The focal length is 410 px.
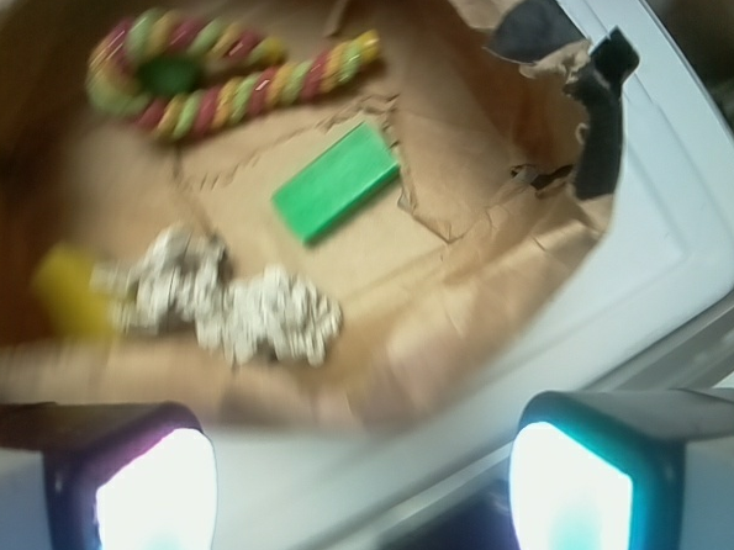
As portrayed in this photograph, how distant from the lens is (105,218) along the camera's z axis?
8.43 inches

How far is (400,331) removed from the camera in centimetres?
10.1

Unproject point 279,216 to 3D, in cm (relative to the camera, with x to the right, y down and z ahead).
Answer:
(-4.6, -3.1, 21.4)

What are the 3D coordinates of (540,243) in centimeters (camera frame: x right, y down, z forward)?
(4.3, -0.8, 10.2)

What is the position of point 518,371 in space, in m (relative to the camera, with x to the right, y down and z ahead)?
(0.076, 0.048, 0.203)

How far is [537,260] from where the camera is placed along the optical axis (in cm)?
10.2

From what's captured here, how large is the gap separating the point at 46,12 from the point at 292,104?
13.2cm

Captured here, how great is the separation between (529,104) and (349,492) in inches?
8.29

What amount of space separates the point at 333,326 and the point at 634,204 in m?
0.167

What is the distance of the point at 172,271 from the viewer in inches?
6.75

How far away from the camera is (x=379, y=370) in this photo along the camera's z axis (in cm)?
9.5

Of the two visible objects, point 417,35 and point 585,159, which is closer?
point 585,159

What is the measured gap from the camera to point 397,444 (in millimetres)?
201

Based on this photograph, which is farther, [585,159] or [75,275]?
[75,275]

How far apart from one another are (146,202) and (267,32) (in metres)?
0.115

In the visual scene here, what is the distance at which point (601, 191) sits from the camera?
97 mm

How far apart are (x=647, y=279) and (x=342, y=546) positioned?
20.7 centimetres

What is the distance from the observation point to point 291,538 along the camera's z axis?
0.198 metres

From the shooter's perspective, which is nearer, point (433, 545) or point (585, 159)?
point (585, 159)

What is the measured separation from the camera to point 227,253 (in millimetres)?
213

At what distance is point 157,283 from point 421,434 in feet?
0.473
